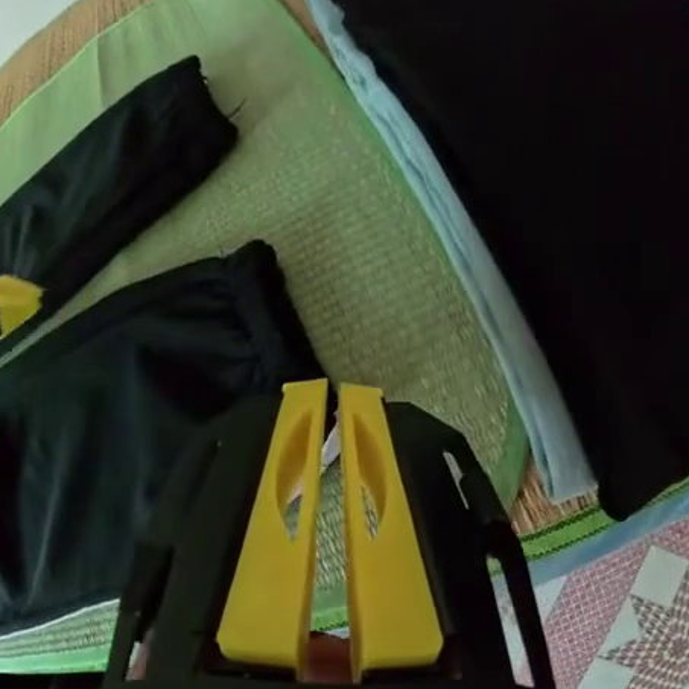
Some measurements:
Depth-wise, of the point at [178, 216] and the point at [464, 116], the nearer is the point at [464, 116].
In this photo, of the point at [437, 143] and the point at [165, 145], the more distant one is the point at [165, 145].
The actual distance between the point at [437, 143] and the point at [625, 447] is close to 185 millimeters.
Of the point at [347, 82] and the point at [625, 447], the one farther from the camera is the point at [347, 82].
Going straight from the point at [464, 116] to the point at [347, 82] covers 169 millimeters.
